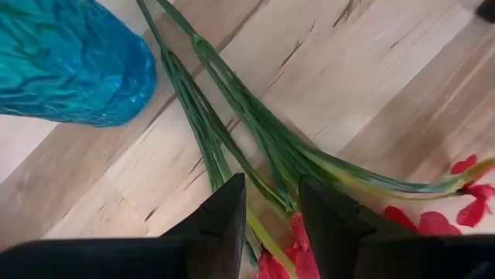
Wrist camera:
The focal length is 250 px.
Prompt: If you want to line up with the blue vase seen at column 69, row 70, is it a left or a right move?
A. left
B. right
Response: A

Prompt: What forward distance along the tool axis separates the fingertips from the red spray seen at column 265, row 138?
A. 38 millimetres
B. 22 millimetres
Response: A

